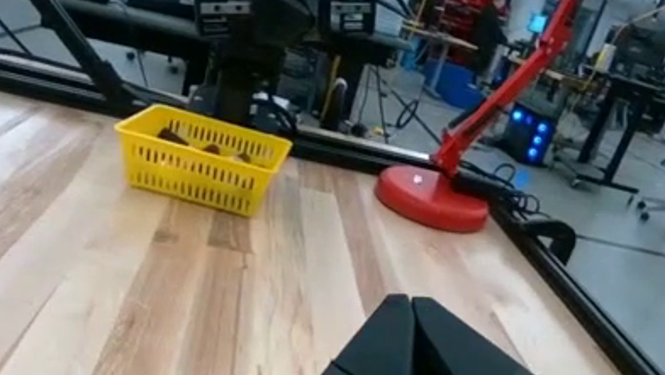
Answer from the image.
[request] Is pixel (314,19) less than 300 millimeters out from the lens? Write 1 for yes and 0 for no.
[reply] 0
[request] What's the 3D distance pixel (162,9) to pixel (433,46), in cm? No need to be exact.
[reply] It comes to 397 centimeters.
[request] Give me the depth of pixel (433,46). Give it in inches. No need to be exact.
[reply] Approximately 191 inches.
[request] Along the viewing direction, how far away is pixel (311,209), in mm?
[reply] Looks like 601 millimeters.
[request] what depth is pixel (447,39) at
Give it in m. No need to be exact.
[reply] It's about 4.74 meters away.
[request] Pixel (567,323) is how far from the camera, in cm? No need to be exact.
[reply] Looks like 51 centimeters.
